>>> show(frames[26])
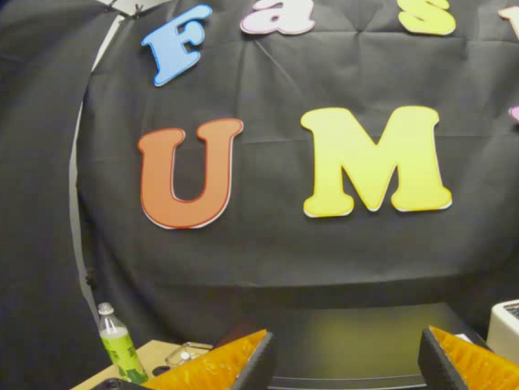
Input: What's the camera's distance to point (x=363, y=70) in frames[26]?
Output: 0.679 m.
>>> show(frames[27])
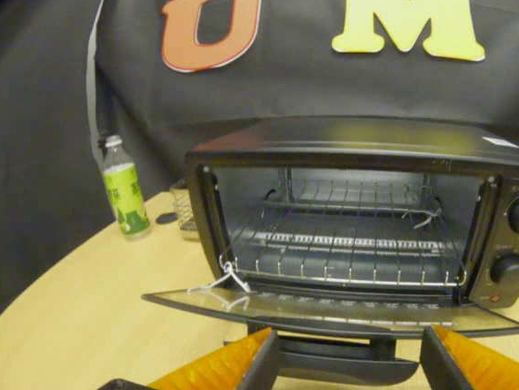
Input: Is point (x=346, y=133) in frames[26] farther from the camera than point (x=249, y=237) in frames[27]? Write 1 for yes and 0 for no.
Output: 1
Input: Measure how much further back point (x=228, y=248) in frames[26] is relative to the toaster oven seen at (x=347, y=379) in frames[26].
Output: 0.457 m.
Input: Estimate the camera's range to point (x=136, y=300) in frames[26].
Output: 0.727 m.
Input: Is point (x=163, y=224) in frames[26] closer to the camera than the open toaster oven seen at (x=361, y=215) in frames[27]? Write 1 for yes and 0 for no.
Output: 0
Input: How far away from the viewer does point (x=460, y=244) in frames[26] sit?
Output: 0.519 m.
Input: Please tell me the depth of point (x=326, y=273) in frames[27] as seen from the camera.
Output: 0.300 m.
